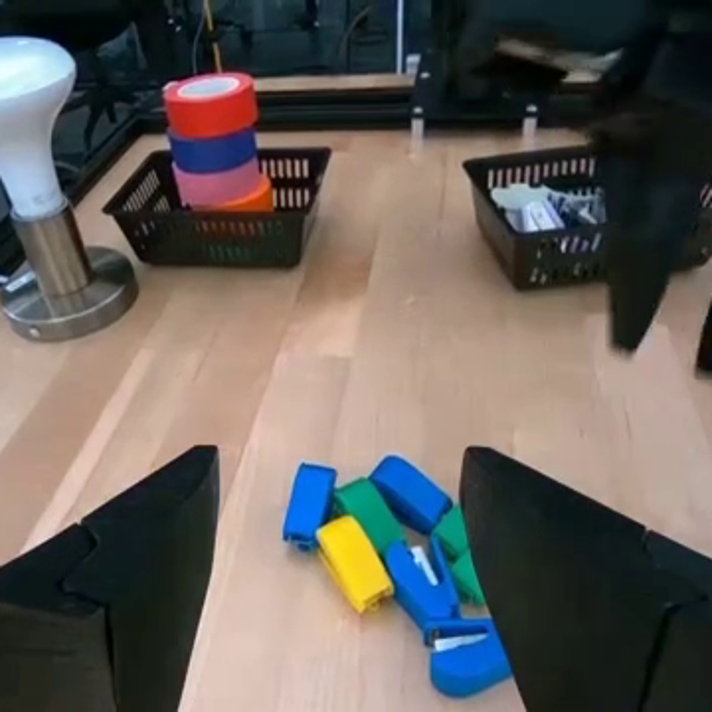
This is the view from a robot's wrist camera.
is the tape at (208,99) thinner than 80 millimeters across yes
